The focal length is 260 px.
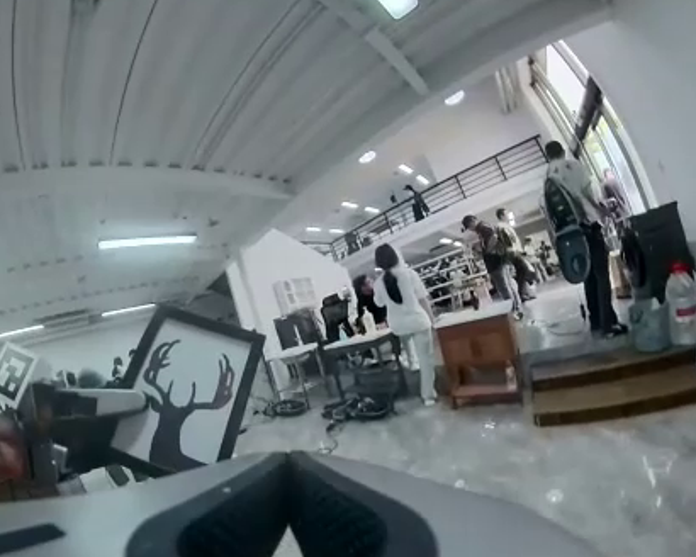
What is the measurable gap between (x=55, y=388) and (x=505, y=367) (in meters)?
2.44

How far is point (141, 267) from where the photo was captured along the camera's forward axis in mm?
3411

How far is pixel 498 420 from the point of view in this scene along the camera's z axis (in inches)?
65.21

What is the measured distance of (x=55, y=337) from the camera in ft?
9.44

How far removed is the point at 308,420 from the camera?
2587mm

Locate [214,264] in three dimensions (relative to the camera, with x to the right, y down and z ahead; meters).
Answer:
(-2.550, -0.348, 4.517)

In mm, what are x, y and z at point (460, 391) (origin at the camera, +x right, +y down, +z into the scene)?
(1038, 955, 2111)

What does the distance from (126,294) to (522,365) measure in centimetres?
612.4

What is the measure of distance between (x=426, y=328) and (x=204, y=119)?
2.58 metres

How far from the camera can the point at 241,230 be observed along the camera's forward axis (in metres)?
3.81

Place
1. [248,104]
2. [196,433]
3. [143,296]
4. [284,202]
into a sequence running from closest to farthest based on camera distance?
[196,433], [248,104], [284,202], [143,296]

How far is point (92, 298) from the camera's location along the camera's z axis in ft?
10.84

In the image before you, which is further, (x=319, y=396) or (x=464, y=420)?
(x=319, y=396)

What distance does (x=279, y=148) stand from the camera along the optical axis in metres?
2.51

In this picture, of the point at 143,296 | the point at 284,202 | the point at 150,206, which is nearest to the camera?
the point at 150,206

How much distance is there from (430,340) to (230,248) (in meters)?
3.45

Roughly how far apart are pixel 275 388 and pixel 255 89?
374.4 centimetres

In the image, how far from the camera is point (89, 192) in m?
1.60

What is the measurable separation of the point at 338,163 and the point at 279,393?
10.462ft

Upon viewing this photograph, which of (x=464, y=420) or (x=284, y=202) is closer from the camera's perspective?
(x=464, y=420)

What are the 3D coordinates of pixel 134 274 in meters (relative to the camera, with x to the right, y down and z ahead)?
(-3.645, -0.213, 3.476)

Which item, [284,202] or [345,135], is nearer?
[345,135]

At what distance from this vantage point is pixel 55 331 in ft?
9.48
